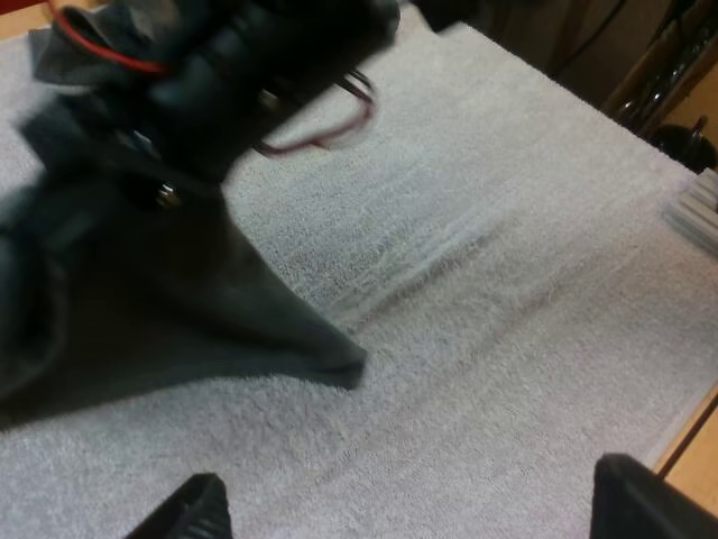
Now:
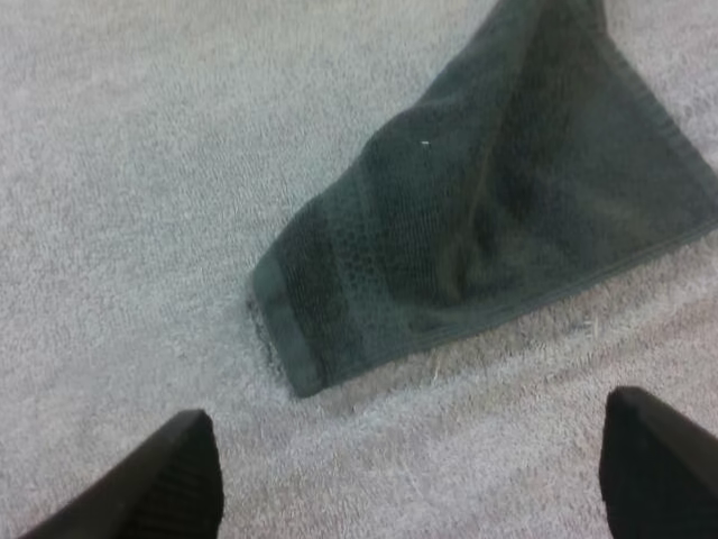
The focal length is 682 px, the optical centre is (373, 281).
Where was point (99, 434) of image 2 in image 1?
out of view
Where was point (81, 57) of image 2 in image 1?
out of view
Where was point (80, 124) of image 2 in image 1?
out of view
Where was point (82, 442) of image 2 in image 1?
out of view
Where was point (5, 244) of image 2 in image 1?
out of view
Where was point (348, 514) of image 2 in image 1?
out of view
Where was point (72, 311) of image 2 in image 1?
out of view
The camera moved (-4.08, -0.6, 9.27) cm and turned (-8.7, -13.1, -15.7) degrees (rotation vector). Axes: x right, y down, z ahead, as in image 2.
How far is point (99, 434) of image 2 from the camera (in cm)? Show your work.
Match in image 1: out of view, so can't triangulate
Estimated depth ~ 29.4 cm
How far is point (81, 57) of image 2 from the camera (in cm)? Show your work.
Match in image 1: out of view, so can't triangulate
Estimated depth ~ 36.4 cm
